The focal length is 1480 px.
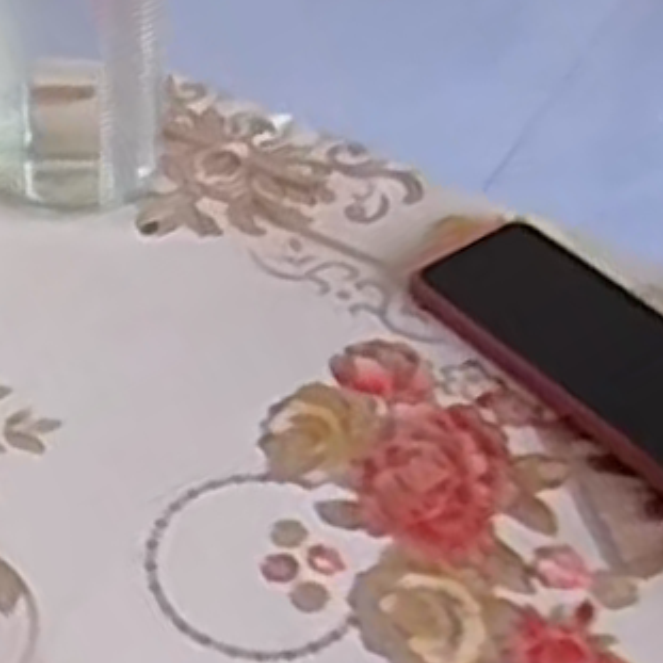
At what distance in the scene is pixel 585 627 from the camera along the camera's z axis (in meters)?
0.556

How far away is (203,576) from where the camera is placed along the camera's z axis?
551 mm

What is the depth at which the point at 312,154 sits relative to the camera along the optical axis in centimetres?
75.0

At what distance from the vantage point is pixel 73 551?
1.814 ft

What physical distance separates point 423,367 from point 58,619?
0.655ft

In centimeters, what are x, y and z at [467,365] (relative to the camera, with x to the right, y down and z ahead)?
(5.9, 1.4, 64.9)

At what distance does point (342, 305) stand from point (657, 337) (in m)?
0.145

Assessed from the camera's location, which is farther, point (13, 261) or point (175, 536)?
point (13, 261)

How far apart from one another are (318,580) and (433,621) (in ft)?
0.146

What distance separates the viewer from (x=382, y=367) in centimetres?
64.1

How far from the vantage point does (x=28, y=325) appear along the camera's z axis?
24.84 inches

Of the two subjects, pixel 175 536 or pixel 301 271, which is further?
pixel 301 271

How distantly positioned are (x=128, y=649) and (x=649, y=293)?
30.3cm

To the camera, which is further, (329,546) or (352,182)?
(352,182)

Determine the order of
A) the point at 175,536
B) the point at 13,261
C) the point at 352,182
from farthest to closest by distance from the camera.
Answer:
the point at 352,182 > the point at 13,261 > the point at 175,536

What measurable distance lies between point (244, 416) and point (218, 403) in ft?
0.041

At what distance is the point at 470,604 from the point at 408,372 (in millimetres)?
120

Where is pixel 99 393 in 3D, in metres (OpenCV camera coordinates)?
(-0.096, 0.025, 0.610)

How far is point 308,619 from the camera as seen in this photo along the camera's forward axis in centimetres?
54.2

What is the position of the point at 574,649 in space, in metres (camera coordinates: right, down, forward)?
(0.087, 0.114, 0.549)

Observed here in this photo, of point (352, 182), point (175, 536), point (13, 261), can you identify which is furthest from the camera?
point (352, 182)

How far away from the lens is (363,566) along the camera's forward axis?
0.564 meters

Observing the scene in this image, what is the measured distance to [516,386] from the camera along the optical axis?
25.25 inches
